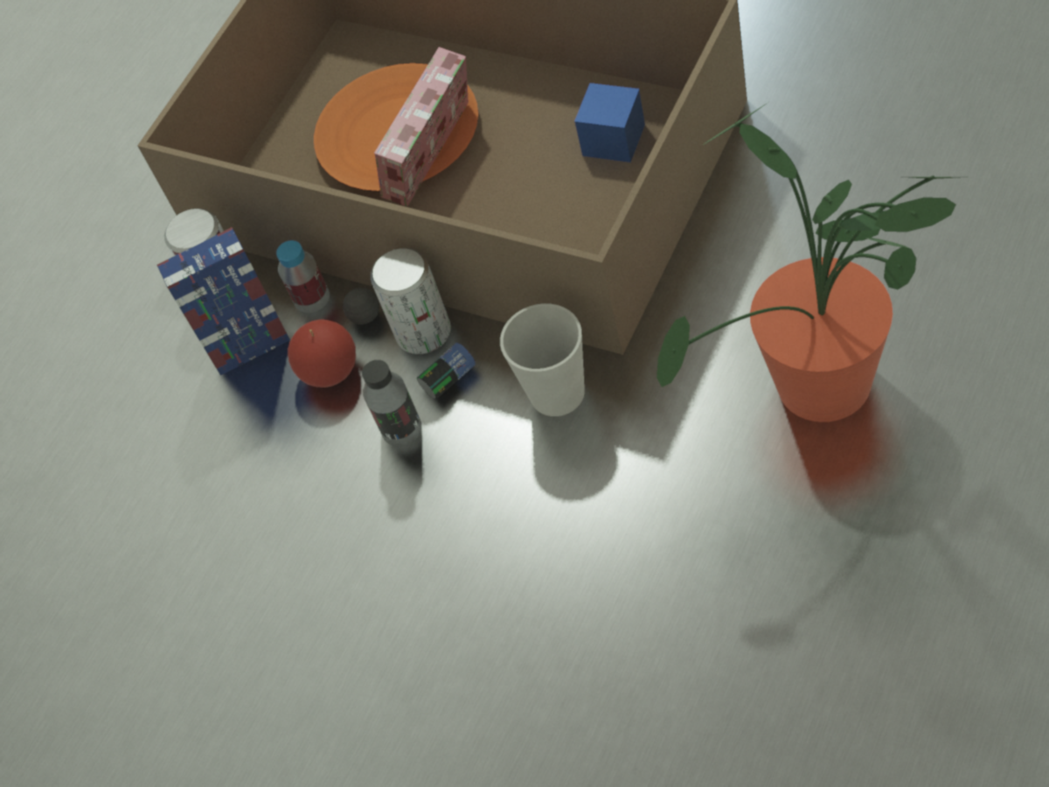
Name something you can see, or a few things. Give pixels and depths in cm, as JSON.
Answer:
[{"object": "cube", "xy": [610, 122], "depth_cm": 191.4}, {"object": "cup", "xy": [545, 347], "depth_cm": 177.7}]

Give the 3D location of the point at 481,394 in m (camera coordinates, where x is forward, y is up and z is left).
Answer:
(1.812, -0.001, 0.049)

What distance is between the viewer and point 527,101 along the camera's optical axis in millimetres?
2045

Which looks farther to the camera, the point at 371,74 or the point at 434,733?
the point at 371,74

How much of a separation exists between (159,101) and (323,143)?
0.918 feet

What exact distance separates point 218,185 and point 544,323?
1.434 feet

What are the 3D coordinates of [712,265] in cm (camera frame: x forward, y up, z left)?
(185.4, 14.8, -21.7)

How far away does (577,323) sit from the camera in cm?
170.7

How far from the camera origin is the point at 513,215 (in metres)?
1.945

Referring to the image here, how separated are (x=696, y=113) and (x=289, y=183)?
46.6 cm

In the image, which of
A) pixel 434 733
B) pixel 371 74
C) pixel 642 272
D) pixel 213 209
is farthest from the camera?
pixel 371 74

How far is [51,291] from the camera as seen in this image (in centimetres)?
201.7

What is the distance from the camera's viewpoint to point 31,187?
6.976 feet

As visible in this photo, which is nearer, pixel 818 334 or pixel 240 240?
pixel 818 334

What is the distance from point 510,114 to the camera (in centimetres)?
203.8

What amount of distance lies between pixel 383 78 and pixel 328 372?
48.2 centimetres

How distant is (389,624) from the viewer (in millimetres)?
1673

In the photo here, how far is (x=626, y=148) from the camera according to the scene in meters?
1.937
